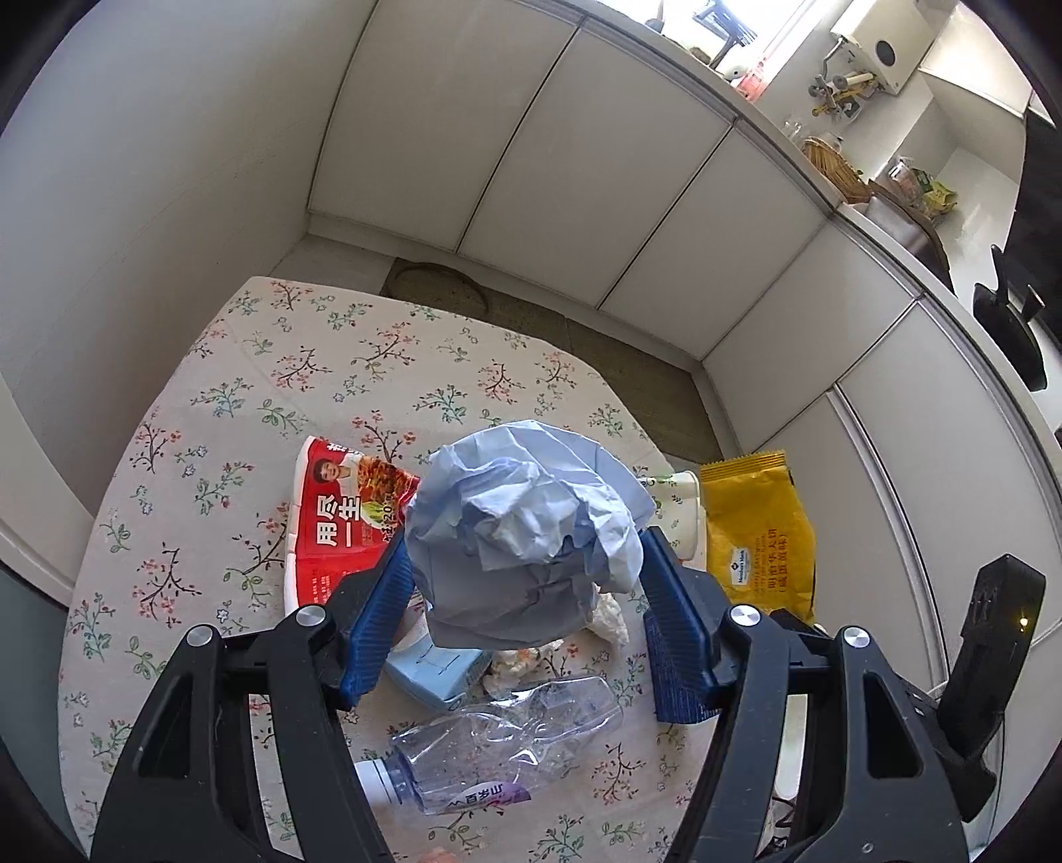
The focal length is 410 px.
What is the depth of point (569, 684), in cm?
26.9
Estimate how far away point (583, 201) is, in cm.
81.9
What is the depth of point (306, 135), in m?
0.557
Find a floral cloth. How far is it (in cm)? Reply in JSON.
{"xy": [392, 379], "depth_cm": 35.9}
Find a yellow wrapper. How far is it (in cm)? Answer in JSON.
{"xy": [761, 534], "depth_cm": 21.0}
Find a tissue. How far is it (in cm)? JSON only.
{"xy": [522, 516], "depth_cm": 8.4}
